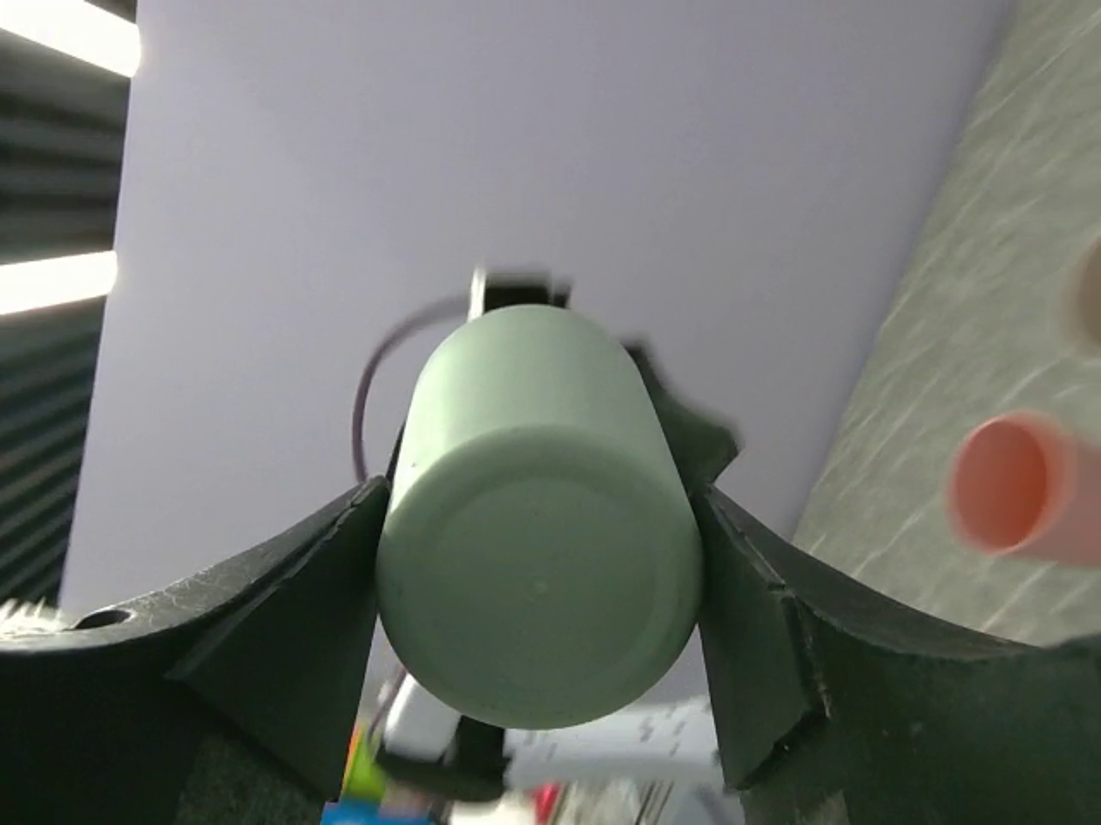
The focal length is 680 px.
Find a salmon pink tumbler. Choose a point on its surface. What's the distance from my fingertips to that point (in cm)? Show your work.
Where the fingertips would meet: pixel (539, 493), depth ≈ 14.9 cm
Salmon pink tumbler: pixel (1026, 476), depth ≈ 43.7 cm
Forward = object depth - fingertip depth = 43.7 - 14.9 = 28.8 cm
Right of the fingertips ≈ 30.7 cm
Down from the fingertips ≈ 2.6 cm
Straight-line distance = sqrt(forward^2 + right^2 + down^2) = sqrt(28.8^2 + 30.7^2 + 2.6^2) = 42.2 cm
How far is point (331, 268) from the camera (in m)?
0.753
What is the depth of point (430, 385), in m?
0.153
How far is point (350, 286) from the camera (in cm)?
76.0
